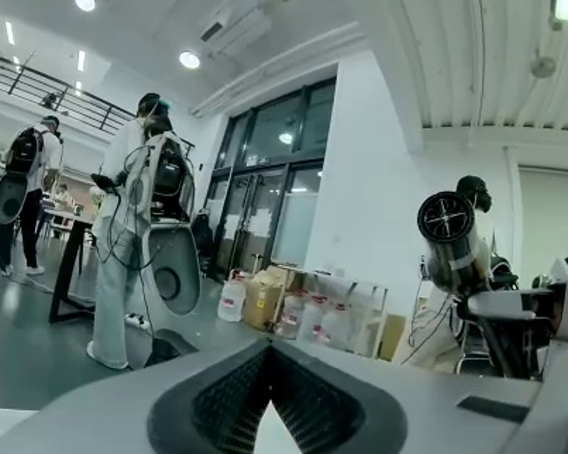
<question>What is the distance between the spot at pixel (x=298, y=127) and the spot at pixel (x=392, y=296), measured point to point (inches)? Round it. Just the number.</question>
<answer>147</answer>
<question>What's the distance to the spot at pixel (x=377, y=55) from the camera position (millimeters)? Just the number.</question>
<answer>1319</answer>
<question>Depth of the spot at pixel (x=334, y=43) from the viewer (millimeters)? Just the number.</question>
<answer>3417</answer>
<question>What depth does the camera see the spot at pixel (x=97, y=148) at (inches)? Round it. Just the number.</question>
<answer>171</answer>
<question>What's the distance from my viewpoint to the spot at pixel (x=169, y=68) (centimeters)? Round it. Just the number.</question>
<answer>488</answer>
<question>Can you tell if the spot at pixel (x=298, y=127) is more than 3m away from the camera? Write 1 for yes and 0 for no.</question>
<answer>1</answer>
